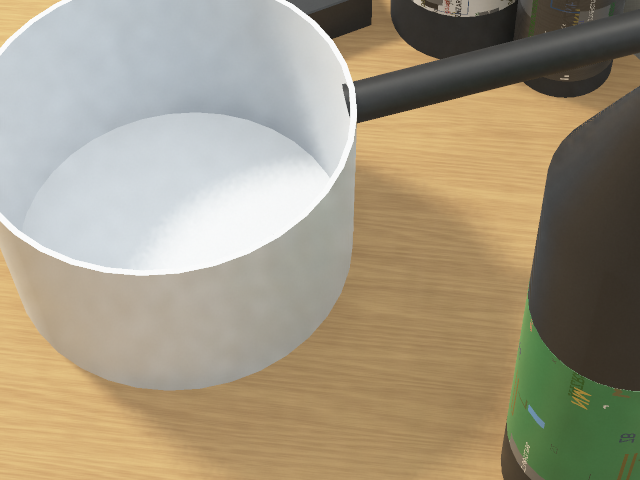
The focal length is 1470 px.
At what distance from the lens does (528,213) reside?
33.50 inches

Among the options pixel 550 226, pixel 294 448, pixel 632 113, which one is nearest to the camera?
pixel 632 113

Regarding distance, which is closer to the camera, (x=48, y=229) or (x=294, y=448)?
(x=294, y=448)

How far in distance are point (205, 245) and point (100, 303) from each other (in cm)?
12.7

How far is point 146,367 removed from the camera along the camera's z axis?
0.770 meters

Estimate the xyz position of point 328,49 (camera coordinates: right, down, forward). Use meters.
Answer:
(0.004, -0.101, 0.779)

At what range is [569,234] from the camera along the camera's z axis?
0.555 meters

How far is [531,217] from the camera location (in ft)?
2.786

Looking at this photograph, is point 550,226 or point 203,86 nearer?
point 550,226

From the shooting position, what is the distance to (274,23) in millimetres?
810

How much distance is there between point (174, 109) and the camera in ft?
2.929

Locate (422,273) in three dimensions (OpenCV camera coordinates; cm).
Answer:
(5.8, 1.9, 82.9)

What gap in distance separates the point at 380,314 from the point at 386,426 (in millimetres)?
70

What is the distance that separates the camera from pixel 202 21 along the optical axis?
833 millimetres

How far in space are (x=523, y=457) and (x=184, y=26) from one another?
0.314 meters

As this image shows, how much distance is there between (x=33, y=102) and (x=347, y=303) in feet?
0.683

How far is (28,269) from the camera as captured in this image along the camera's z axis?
734 millimetres
